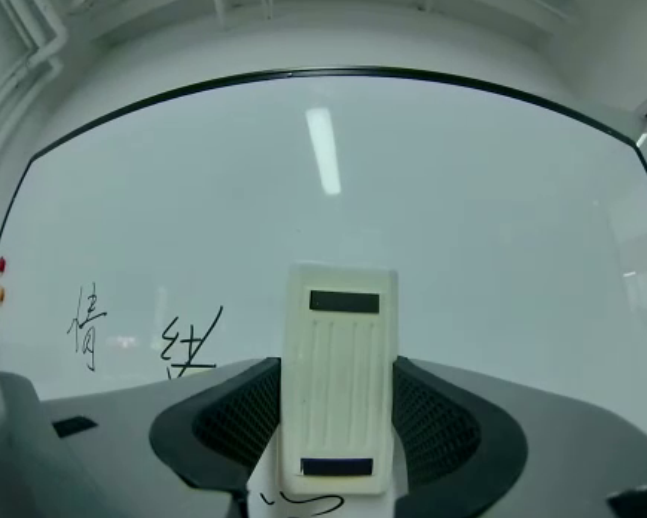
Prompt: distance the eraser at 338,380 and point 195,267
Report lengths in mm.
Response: 115mm.

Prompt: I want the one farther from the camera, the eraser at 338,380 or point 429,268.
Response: Point 429,268.

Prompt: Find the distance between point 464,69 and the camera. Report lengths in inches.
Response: 6.9in.

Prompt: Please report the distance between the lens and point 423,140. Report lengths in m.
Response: 0.150m.

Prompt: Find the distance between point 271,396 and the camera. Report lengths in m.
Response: 0.087m.

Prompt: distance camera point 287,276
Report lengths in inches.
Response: 5.2in.

